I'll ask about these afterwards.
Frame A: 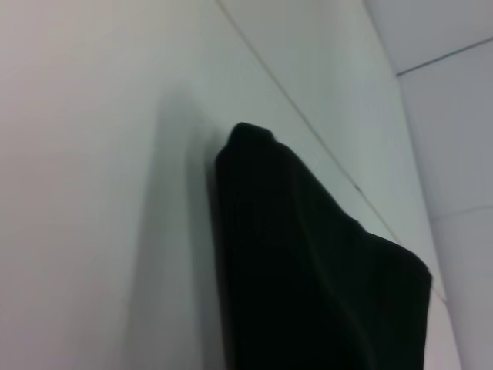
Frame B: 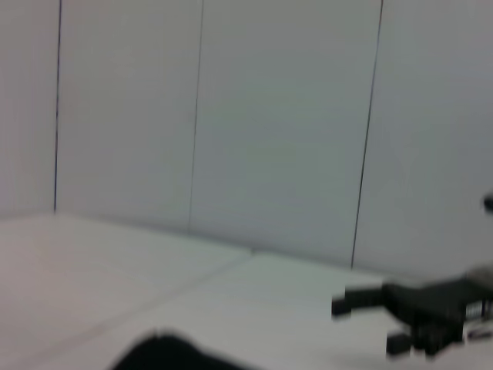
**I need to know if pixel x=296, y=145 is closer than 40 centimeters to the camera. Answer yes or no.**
No.

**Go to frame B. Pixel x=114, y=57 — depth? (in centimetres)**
102.5 centimeters.

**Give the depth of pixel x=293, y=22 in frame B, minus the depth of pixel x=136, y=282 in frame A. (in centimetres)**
70.0 centimeters.

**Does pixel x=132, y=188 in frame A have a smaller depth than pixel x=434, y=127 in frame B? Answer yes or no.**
Yes.

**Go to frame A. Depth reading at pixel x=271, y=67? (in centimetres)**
38.0 centimeters.

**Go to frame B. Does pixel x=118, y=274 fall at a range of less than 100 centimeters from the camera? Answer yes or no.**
Yes.

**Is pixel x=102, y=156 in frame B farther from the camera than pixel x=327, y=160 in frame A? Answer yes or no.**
Yes.

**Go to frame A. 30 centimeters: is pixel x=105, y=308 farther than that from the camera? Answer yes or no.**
No.

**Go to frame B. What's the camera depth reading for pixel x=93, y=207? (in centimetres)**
108.9 centimeters.

